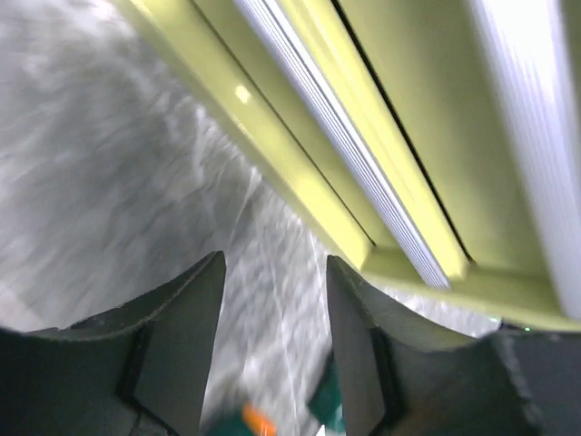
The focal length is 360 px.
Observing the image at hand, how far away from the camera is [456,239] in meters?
0.172

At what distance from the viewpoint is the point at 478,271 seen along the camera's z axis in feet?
0.588

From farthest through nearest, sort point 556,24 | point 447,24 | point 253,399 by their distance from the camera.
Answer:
point 253,399 > point 447,24 > point 556,24

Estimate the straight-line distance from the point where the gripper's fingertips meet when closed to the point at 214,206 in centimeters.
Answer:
4.8

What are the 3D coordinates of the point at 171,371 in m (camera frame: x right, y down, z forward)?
(-0.028, 0.036, 0.083)

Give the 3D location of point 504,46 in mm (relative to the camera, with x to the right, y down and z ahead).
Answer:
(45, -37, 74)

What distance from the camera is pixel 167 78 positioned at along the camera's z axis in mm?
156

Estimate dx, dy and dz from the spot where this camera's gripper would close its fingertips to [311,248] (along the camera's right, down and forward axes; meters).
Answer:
(0.020, 0.000, 0.072)

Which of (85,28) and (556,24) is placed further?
(85,28)

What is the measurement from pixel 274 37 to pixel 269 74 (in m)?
0.044

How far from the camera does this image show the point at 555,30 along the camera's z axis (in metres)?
0.068

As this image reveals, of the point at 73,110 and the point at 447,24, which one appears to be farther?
the point at 73,110

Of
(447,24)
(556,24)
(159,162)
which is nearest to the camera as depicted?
(556,24)

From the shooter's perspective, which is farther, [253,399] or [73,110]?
[253,399]

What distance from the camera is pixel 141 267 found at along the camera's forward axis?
0.156 meters

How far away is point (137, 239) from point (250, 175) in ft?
0.212

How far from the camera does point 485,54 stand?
0.078 metres

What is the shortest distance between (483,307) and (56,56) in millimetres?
214

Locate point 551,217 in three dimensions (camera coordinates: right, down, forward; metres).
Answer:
(0.078, -0.001, 0.105)

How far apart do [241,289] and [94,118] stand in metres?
0.106

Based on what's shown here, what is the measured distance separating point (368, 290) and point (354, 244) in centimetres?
11.5

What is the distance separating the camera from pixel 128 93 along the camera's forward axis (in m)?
0.147

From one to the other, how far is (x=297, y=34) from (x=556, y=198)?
0.288ft

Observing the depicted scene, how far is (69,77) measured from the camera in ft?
0.437

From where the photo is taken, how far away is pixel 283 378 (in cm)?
21.6

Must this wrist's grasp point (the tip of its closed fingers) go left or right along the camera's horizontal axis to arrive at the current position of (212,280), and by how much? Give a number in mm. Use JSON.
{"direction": "left", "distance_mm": 21}

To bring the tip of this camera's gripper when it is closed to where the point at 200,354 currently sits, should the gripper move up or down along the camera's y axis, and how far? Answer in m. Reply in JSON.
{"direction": "down", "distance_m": 0.024}
